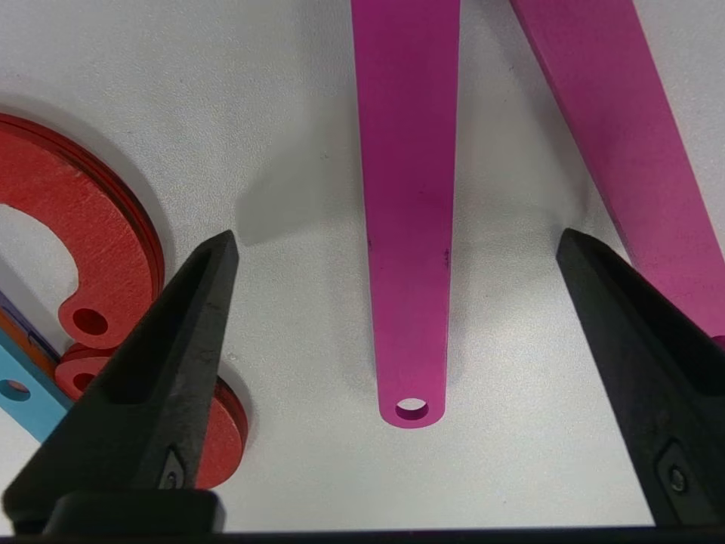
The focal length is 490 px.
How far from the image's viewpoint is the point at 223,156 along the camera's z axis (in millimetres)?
116

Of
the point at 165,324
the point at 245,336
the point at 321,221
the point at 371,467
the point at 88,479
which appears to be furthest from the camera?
the point at 371,467

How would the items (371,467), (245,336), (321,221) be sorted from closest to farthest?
(321,221), (245,336), (371,467)

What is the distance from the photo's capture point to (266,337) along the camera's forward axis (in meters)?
0.146

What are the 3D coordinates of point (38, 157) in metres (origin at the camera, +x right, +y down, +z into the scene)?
(-0.073, -0.026, 0.109)

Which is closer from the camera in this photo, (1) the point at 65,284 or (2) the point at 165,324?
(2) the point at 165,324

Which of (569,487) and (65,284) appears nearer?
(65,284)

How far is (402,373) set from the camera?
138mm

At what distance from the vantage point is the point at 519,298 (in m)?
0.134

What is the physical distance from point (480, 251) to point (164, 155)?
8.2 cm

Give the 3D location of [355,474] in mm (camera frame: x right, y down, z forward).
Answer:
(-3, 75, 181)

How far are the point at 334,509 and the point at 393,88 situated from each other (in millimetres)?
165

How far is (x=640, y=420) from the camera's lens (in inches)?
3.38

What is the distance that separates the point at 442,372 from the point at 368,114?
75 millimetres

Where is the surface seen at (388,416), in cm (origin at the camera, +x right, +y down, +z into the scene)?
(0.8, 4.4, 14.8)

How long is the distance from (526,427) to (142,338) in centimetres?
12.7

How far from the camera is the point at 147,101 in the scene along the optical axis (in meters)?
0.109

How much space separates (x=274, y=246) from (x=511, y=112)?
0.218 ft

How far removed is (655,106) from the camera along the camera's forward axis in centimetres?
10.0

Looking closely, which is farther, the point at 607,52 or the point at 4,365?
the point at 4,365

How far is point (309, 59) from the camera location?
10.3 centimetres

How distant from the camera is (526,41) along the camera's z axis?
0.325 ft

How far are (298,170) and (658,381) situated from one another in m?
0.085
